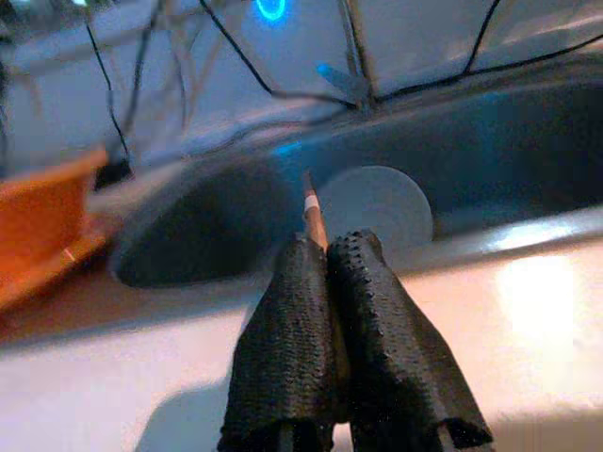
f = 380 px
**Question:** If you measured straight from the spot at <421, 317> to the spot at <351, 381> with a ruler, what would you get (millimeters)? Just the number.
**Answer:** 17

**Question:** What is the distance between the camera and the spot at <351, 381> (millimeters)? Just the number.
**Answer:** 64

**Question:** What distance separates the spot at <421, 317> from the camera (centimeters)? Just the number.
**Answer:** 6.7

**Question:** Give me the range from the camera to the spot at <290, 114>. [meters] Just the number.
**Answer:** 0.605

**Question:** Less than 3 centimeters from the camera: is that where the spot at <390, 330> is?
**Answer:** No

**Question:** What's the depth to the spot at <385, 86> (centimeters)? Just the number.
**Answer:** 58.5

